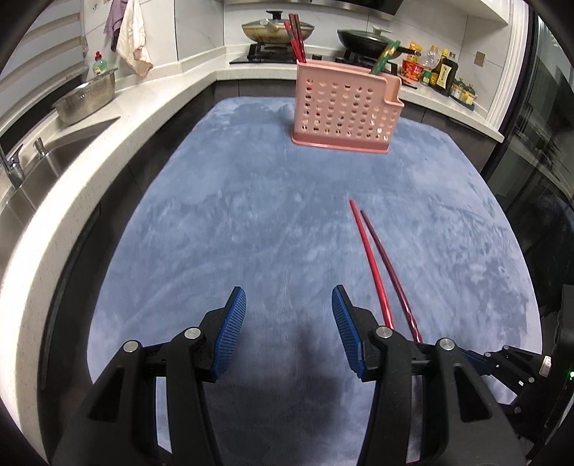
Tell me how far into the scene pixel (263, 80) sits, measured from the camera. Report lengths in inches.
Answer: 24.4 in
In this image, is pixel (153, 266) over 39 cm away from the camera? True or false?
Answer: False
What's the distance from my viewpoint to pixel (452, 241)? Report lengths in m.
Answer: 0.256 m
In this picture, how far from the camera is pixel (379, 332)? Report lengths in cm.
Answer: 7.4 cm
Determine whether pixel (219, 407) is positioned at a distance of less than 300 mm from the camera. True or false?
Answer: True
